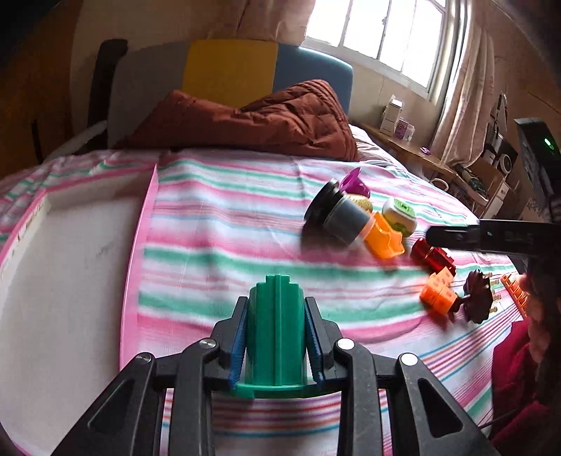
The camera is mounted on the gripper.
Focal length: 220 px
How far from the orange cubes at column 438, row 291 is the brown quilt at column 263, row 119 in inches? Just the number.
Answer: 14.9
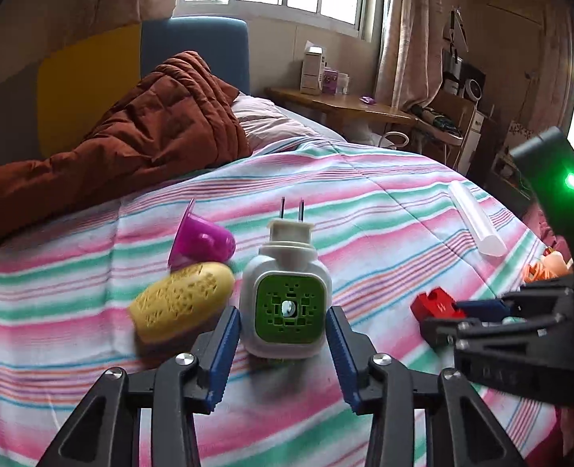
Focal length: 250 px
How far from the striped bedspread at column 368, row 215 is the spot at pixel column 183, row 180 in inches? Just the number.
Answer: 8.7
